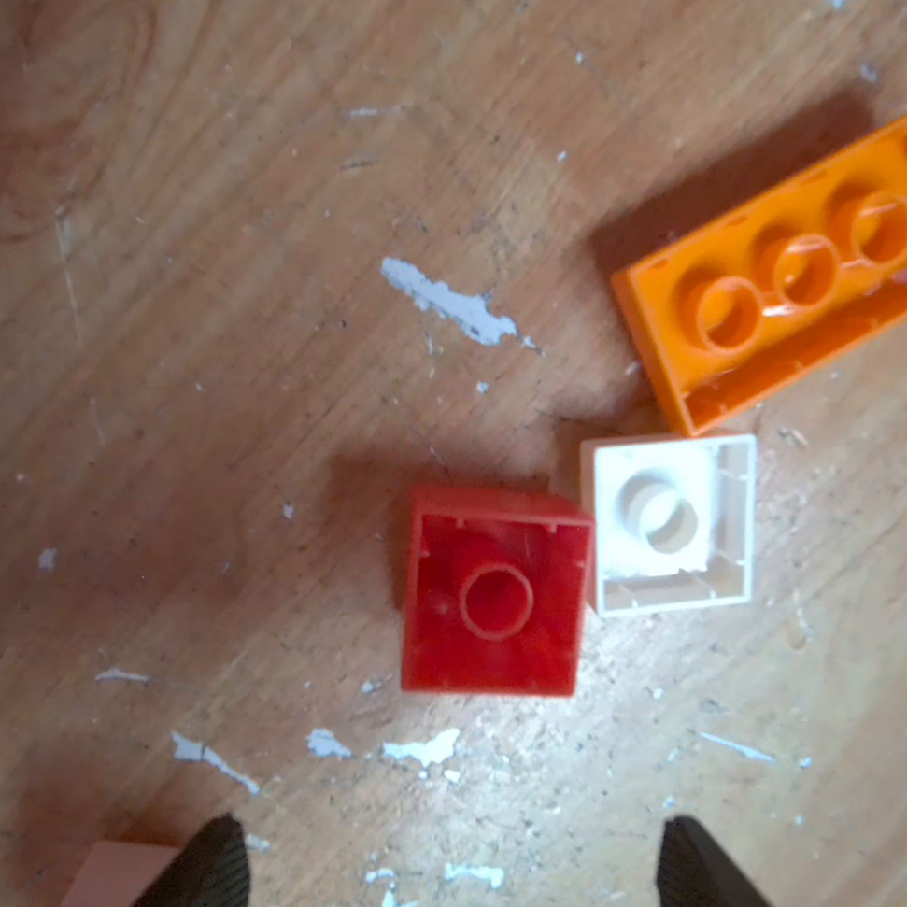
**Question:** Sliding a ruler held flat across the picture from its top edge downward, which of the orange brick at (x=801, y=262) or the pink brick at (x=115, y=883) does the ruler reach first?
**Answer:** The orange brick.

**Question:** If a cover slid in from the right edge of the image, would the pink brick at (x=115, y=883) be hidden after or before the red brick at (x=493, y=593)?
**Answer:** After.

**Question:** A point one quarter of the way from the white brick at (x=671, y=523) toward the pink brick at (x=115, y=883) lies on which side of the white brick at (x=671, y=523), right or left?
**Answer:** Left.

**Question:** From the camera's viewpoint, on which side of the red brick at (x=493, y=593) is the white brick at (x=671, y=523) located: right or left?
**Answer:** Right.

**Question:** Which way must the camera pan, left or right, for the orange brick at (x=801, y=262) to leave the frame without ever passing the middle?
**Answer:** Left.

